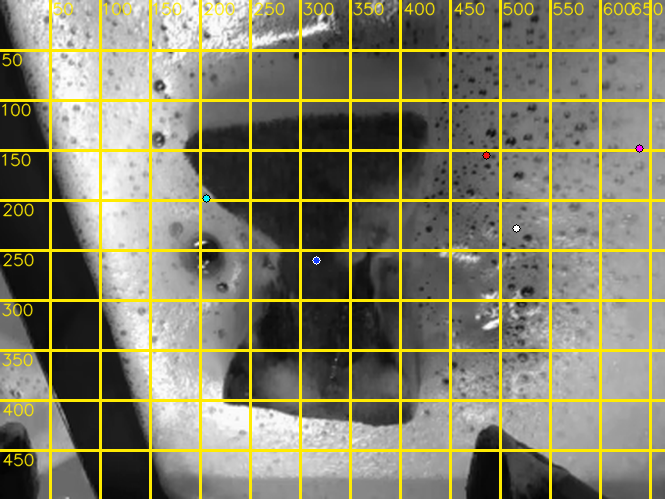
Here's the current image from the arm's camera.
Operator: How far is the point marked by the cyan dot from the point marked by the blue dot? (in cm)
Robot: approximately 3.7cm
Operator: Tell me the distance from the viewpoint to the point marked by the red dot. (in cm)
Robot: approximately 14.2cm
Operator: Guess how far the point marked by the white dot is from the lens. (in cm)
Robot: approximately 15.1cm
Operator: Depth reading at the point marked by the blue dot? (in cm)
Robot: approximately 13.6cm
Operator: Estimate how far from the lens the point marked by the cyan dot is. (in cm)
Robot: approximately 15.0cm
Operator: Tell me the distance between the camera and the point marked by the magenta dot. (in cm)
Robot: approximately 14.1cm
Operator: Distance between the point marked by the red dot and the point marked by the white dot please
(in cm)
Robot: approximately 2.1cm
